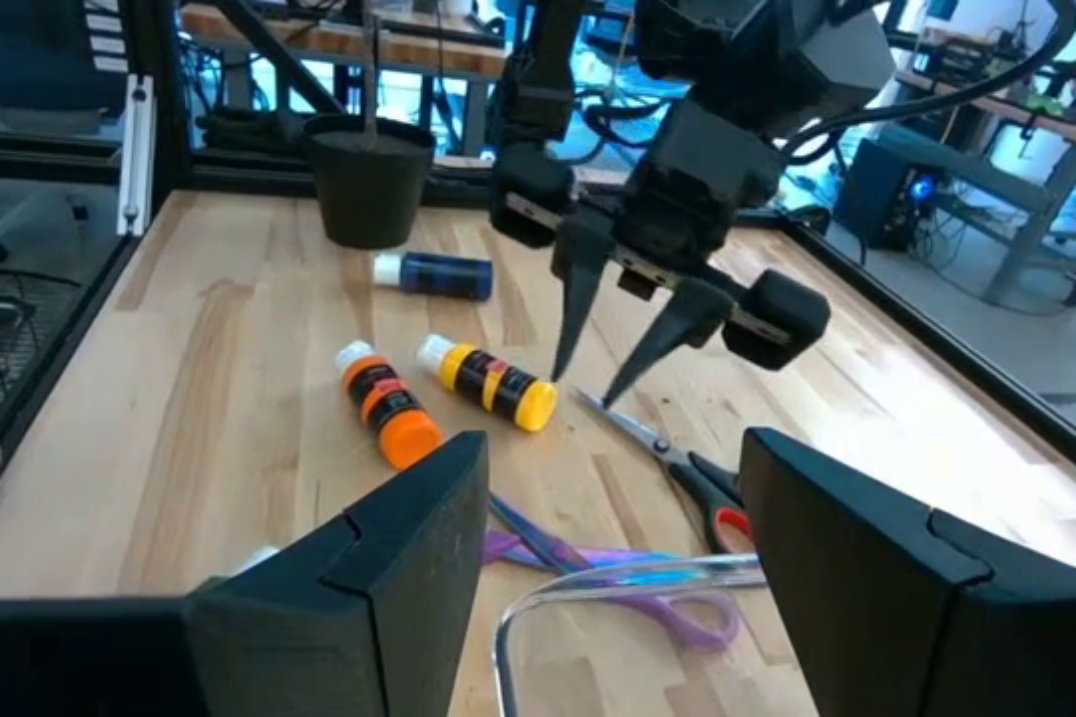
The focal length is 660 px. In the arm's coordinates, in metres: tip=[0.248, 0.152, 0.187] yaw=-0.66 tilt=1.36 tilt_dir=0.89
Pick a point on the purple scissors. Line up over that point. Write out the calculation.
Purple scissors: pixel (658, 606)
Spot straight below the gripper: below the image
Error right in the image ≈ 0.057 m
Error up in the image ≈ 0.126 m
Image right, in the arm's axes = (cos(yaw), sin(yaw)) = (cos(-0.66), sin(-0.66)) = (0.790, -0.613)
Image up, in the arm's axes = (-sin(yaw), cos(yaw)) = (0.613, 0.790)
Move = error right × image right + error up × image up = 0.057 × (0.790, -0.613) + 0.126 × (0.613, 0.790) = (0.122, 0.065) m
Target = tip + move = (0.248, 0.152) + (0.122, 0.065) = (0.370, 0.217) m
Length of the move = √(0.122² + 0.065²) = 0.138 m
Lined up before the move (within 0.02 m)? 0.138 ≥ 0.02, so no
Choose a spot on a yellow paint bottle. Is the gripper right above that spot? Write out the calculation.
Yellow paint bottle: pixel (499, 387)
Spot straight below the gripper: below the image
Error right in the image ≈ -0.039 m
Error up in the image ≈ 0.265 m
Image right, in the arm's axes = (cos(yaw), sin(yaw)) = (cos(-0.66), sin(-0.66)) = (0.790, -0.613)
Image up, in the arm's axes = (-sin(yaw), cos(yaw)) = (0.613, 0.790)
Move = error right × image right + error up × image up = -0.039 × (0.790, -0.613) + 0.265 × (0.613, 0.790) = (0.132, 0.233) m
Target = tip + move = (0.248, 0.152) + (0.132, 0.233) = (0.380, 0.385) m
Length of the move = √(0.132² + 0.233²) = 0.268 m
Lined up (within 0.02 m)? 0.268 ≥ 0.02, so no
